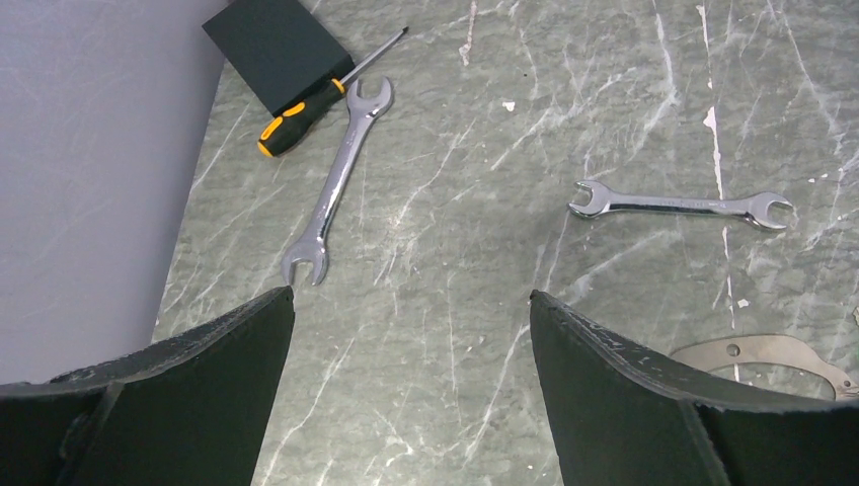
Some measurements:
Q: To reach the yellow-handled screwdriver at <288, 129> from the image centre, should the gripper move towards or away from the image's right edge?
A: away from
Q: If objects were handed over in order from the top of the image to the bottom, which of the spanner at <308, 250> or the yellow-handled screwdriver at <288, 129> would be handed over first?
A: the yellow-handled screwdriver
